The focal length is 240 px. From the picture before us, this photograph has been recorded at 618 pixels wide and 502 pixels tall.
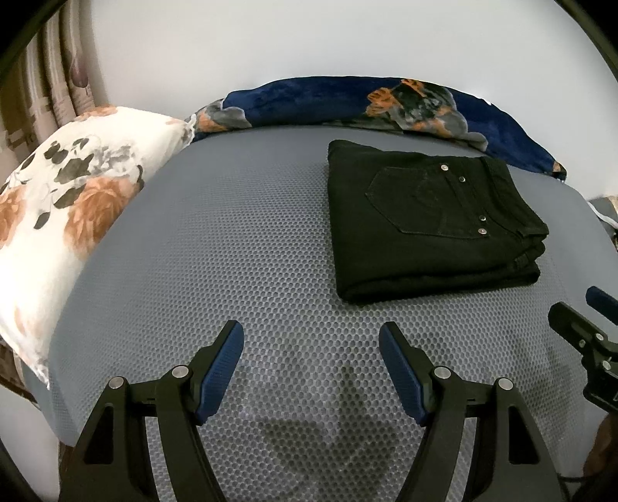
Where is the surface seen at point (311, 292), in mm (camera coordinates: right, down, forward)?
(2, 28, 208)

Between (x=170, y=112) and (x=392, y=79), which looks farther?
(x=170, y=112)

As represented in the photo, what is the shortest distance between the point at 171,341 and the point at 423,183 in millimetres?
317

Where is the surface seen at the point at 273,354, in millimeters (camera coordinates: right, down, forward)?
(-28, 73, 173)

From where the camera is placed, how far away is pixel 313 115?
0.42m

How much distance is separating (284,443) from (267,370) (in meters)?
0.06

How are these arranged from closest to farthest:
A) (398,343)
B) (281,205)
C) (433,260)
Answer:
(398,343) → (433,260) → (281,205)

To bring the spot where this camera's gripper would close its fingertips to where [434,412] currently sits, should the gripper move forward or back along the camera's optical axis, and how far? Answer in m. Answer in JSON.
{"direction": "back", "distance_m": 0.073}

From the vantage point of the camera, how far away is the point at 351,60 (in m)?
0.39

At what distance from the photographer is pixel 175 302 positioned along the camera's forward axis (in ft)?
0.67

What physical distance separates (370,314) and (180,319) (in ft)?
0.56

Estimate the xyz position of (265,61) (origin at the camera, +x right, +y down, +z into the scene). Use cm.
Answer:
(-10.5, -47.3, 41.0)

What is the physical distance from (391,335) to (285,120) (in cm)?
48.2

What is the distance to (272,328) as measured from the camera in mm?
187

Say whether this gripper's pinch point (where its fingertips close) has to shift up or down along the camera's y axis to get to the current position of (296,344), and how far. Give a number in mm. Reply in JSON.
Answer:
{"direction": "down", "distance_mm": 30}

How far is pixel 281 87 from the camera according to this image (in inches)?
15.68

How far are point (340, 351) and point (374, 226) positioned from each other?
0.12 meters

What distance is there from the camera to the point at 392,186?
250 mm

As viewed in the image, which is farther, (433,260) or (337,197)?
(337,197)

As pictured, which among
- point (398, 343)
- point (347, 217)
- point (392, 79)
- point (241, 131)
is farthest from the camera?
point (241, 131)

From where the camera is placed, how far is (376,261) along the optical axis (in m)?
0.19

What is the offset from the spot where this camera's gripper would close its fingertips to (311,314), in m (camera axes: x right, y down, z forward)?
(0.002, 0.010, 0.063)

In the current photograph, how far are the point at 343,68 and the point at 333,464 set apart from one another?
2.128ft

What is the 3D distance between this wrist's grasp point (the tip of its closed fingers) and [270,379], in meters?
0.07

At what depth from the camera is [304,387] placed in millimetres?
157

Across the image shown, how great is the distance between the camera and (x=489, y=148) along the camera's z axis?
37.3 centimetres

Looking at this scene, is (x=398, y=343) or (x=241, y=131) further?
(x=241, y=131)
